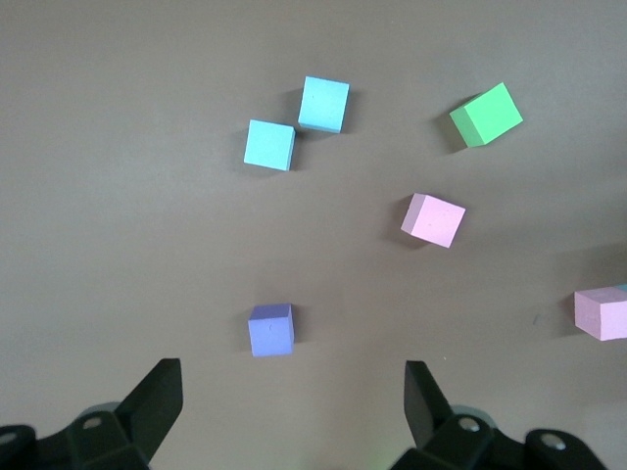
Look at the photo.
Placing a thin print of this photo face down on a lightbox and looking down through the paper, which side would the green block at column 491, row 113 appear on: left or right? Left.
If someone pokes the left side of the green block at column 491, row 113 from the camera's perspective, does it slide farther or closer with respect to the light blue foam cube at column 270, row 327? Farther.
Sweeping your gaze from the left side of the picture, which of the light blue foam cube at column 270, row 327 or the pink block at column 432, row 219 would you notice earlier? The light blue foam cube.
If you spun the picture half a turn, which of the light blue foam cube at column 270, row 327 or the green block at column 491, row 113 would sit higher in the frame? The light blue foam cube.
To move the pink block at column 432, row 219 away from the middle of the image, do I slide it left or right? Right.
